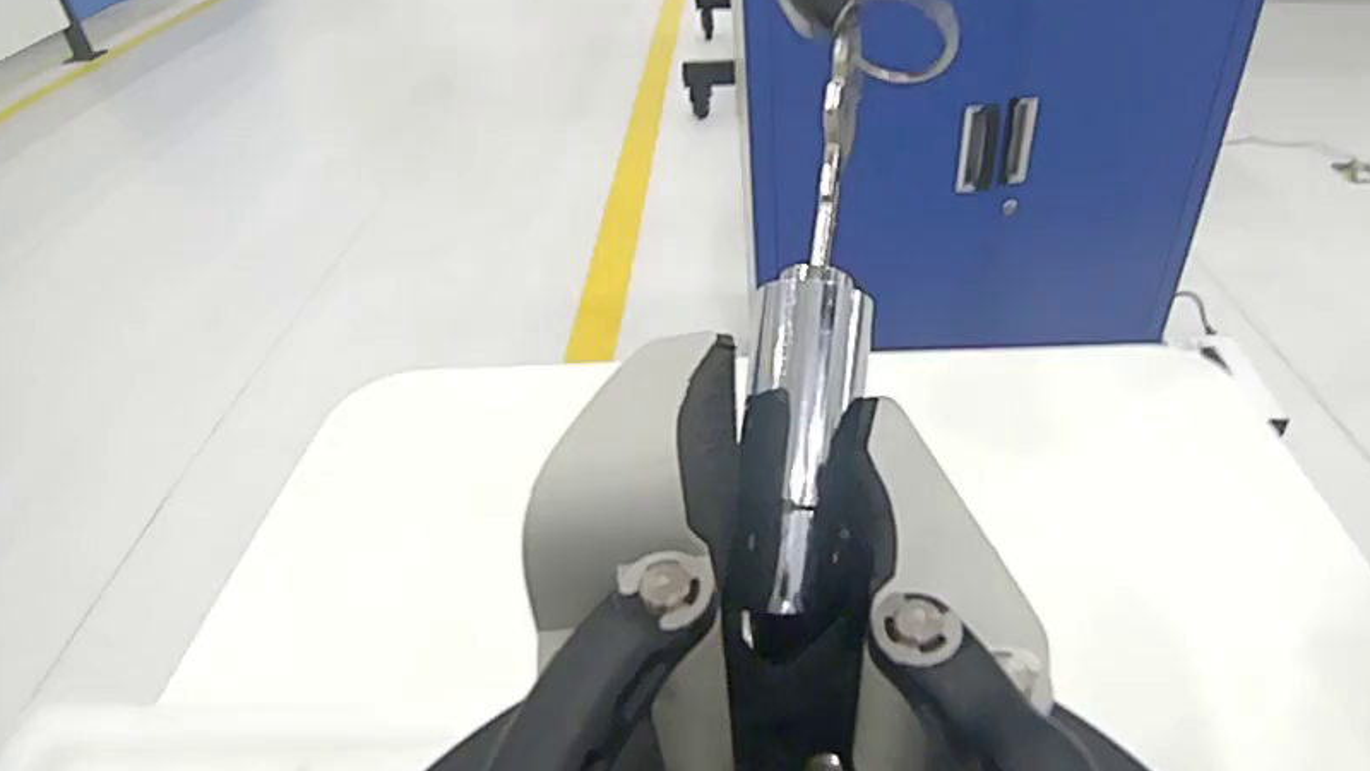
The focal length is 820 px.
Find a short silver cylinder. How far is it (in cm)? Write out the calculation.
Position in the image: (814, 316)
Endpoints: (780, 612), (820, 268)
Size in pixels = √((820 - 780)² + (612 - 268)²) = 346 px
Actual size ≈ 5.0 cm
Distance = focal length · actual size / size in pixels = 820 · 5.0 / 346 = 11.8 cm
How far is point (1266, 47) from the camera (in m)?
3.24
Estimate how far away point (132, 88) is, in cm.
300.7
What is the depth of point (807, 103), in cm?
99.6
